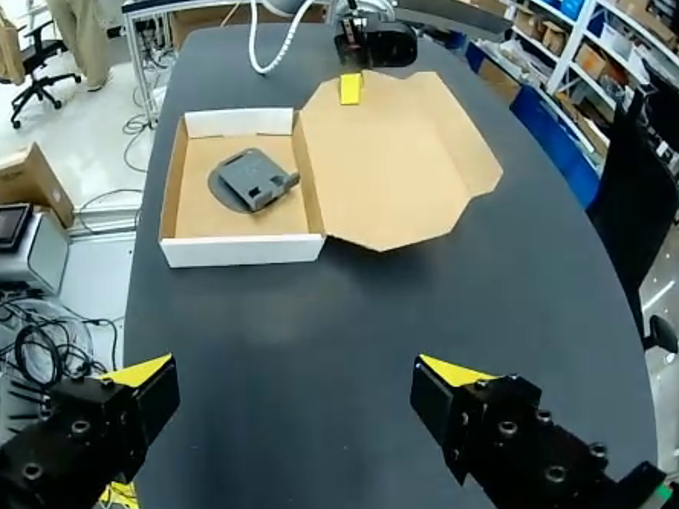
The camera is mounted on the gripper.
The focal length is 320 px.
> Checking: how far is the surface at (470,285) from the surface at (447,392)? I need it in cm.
26.5
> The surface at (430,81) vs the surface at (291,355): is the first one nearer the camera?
No
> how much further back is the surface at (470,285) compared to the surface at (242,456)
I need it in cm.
12.6
